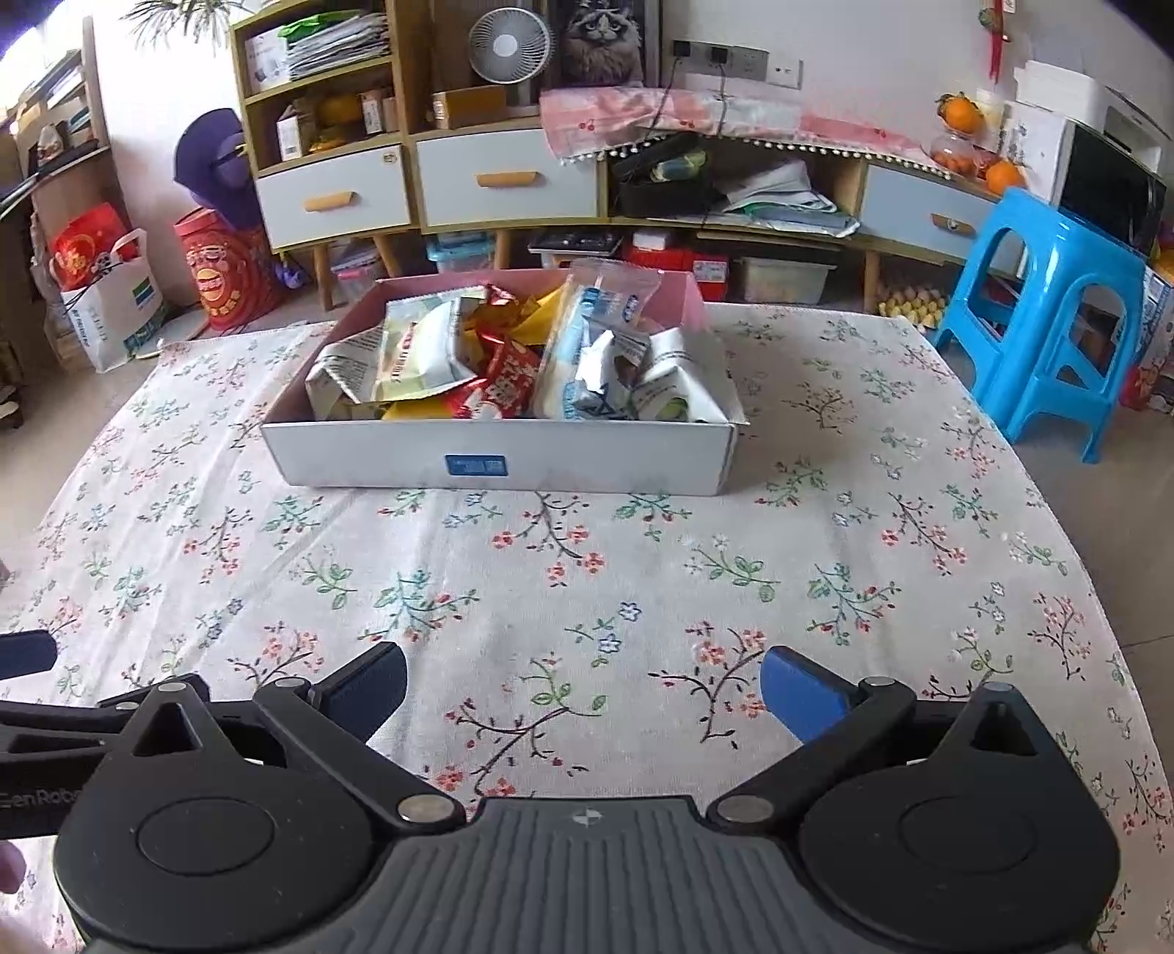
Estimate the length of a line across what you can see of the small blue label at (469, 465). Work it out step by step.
True span: about 3.2 cm
Edge pixels: (445, 465), (507, 465)
Apparent span = 507 - 445 = 62 px
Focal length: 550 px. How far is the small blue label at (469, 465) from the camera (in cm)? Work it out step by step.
Depth = focal length * true span / apparent span = 550 * 3.2 / 62 = 28.4 cm
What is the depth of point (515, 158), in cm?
88.0
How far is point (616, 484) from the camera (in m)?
0.274
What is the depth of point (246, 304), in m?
1.140
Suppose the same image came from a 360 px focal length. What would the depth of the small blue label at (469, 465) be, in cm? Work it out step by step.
Depth = focal length * true span / apparent span = 360 * 3.2 / 62 = 18.6 cm
